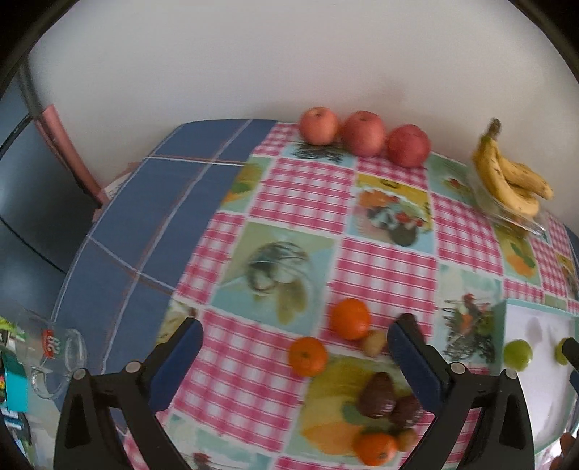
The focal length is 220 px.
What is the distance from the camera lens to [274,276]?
0.791 feet

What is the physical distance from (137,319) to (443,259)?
39.1cm

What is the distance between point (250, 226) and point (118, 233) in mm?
245

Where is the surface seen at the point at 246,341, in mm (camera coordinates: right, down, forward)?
(-47, 88, 208)

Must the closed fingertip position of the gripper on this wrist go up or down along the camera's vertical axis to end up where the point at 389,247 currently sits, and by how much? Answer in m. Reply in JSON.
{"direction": "up", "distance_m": 0.042}

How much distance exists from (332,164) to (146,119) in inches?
22.94

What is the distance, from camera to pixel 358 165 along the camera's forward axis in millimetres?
321

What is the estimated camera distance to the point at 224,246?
264mm

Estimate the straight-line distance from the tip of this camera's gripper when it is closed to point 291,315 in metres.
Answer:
0.09

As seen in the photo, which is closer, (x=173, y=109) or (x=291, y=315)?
(x=291, y=315)

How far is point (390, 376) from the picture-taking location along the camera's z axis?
0.591 ft

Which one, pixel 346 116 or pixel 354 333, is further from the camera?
pixel 346 116

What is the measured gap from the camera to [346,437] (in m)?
0.15

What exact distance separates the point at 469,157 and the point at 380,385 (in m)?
0.45

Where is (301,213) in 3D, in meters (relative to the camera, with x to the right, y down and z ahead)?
(0.010, -0.051, 0.277)

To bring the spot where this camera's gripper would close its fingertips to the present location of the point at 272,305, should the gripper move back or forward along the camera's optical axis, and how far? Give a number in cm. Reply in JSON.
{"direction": "forward", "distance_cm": 9.5}

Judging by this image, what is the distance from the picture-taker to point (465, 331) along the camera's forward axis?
0.623ft

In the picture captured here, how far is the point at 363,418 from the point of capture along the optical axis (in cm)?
16.2

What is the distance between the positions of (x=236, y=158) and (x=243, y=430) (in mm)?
388

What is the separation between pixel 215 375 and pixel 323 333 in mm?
119

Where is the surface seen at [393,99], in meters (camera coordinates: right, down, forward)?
(0.180, -0.278, 0.298)

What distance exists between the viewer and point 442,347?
0.611ft

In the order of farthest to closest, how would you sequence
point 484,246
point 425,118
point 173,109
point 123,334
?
point 173,109, point 425,118, point 484,246, point 123,334

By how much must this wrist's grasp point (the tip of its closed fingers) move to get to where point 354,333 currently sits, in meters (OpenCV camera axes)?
(0.055, 0.036, 0.054)

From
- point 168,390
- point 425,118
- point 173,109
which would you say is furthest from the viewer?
point 173,109

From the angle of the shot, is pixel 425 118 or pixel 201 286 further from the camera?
pixel 425 118

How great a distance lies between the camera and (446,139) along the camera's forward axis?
312 millimetres
